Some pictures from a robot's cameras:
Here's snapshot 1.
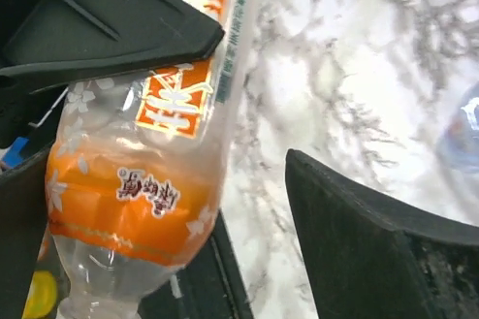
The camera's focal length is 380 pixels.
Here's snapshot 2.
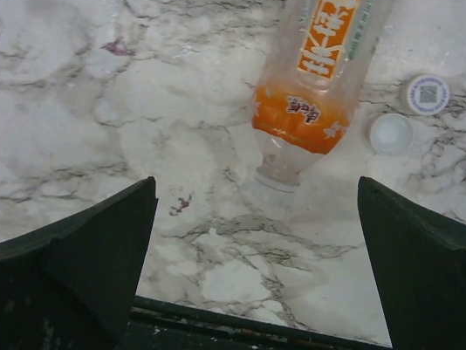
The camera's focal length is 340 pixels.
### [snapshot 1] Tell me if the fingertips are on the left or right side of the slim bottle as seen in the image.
right

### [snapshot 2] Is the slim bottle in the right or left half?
right

